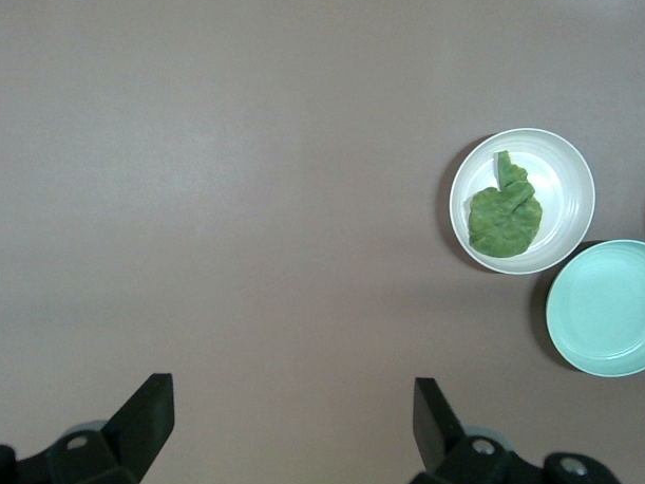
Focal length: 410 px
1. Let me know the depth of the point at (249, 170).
approximately 57.1 cm
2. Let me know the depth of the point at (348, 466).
approximately 62.1 cm
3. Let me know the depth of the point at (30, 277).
approximately 58.7 cm
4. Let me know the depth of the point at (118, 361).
approximately 60.2 cm
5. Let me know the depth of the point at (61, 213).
approximately 57.7 cm
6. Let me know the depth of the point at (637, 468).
approximately 62.4 cm
